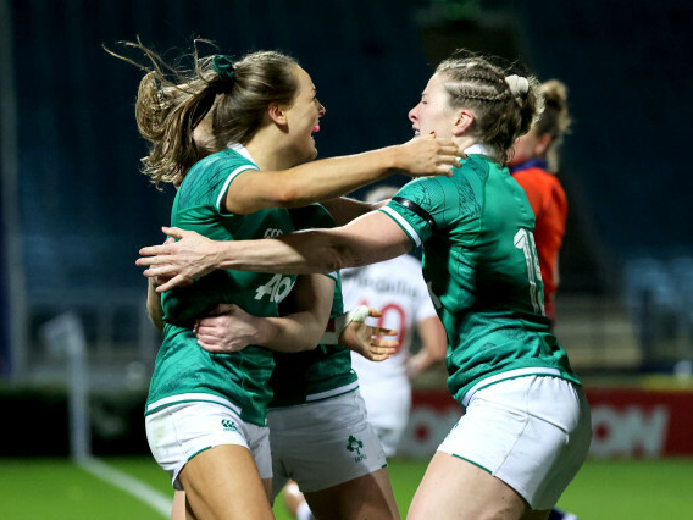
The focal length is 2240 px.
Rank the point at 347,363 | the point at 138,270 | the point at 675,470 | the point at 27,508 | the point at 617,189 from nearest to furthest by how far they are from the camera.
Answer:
the point at 347,363
the point at 27,508
the point at 675,470
the point at 138,270
the point at 617,189

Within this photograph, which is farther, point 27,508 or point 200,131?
point 27,508

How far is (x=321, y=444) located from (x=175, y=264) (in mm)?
1703

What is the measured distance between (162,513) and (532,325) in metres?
10.5

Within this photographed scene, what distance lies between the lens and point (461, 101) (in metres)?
7.22

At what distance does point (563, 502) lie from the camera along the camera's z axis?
1876 centimetres

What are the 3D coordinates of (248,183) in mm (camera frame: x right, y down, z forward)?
(-283, -220, 6469)

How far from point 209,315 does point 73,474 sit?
698 inches

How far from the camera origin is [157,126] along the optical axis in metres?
7.79

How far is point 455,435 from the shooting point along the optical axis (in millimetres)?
6691

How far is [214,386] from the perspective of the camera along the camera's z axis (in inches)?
266

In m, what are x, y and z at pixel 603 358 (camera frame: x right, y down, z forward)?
(3.55, 1.36, 31.01)

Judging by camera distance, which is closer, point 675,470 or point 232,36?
point 675,470

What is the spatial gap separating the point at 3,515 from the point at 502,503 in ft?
36.8

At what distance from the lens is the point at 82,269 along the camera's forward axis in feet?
124

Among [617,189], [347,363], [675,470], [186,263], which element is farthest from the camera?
[617,189]

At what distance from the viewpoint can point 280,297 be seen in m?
7.33

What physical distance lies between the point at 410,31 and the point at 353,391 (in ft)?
139

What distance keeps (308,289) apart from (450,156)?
4.21 feet

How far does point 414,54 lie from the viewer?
49372 mm

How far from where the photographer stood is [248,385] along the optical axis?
7020 mm

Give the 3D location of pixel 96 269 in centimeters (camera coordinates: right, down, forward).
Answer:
(-421, 15, 3788)

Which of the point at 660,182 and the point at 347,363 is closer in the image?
the point at 347,363
